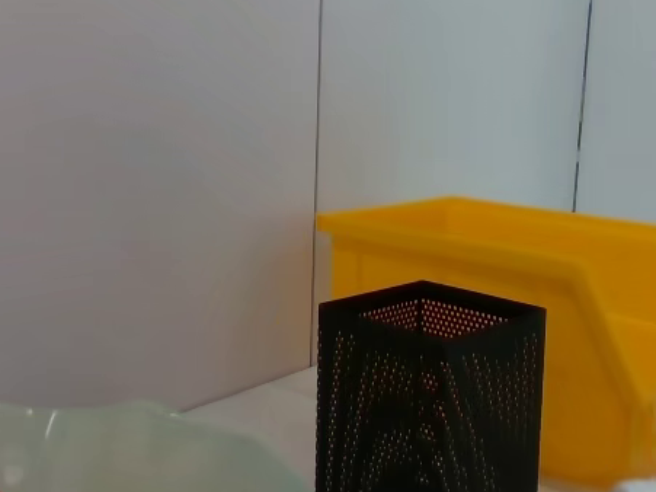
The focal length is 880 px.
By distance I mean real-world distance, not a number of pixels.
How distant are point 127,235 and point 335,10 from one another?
21.4cm

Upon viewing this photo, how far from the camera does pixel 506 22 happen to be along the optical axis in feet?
2.477

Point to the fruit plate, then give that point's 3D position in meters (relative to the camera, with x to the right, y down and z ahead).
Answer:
[127,470], at (-0.086, 0.096, 0.390)

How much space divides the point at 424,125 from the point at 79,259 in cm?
31.3

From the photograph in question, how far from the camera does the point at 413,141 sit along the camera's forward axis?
67.7 cm

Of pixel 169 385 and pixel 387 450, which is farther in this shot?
pixel 169 385

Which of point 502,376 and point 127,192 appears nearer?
point 502,376

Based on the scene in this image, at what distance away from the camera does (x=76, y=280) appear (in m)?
0.472

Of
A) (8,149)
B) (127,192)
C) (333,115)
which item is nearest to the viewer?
(8,149)

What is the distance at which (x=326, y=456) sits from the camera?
1.260ft

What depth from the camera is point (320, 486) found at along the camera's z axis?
389 millimetres

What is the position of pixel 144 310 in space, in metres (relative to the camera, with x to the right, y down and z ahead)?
(-0.103, 0.036, 0.508)

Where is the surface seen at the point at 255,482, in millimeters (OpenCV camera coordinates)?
(-28, 92, 353)

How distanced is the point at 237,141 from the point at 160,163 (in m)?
0.059

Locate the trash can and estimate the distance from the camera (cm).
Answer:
(562, 310), 43.6 cm

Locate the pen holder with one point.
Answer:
[428,419]

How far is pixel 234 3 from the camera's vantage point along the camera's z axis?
52.3 cm

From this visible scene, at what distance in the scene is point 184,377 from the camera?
0.539 meters

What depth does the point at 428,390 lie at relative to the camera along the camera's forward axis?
338mm

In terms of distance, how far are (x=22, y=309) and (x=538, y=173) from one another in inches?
21.07
